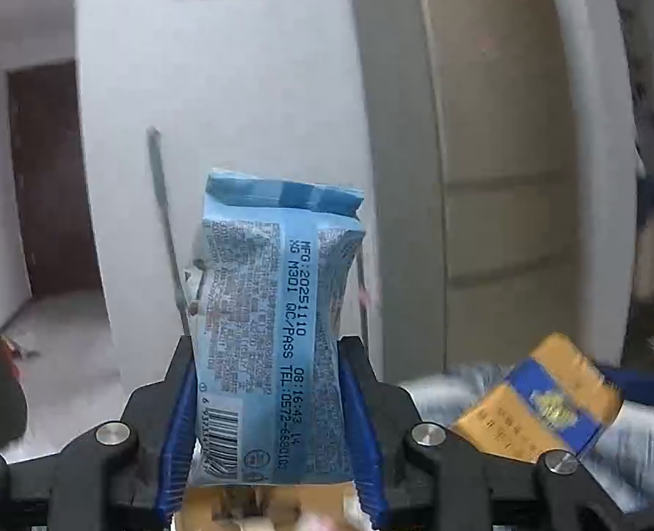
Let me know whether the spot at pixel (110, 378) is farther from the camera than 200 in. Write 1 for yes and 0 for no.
0
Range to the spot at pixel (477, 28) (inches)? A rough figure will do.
41 in.
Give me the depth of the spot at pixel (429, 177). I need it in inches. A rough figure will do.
47 in.
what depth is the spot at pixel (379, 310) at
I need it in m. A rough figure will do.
1.68 m.
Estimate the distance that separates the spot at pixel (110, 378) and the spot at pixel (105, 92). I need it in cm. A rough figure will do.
163 cm.
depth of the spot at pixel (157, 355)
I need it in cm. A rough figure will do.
144 cm.
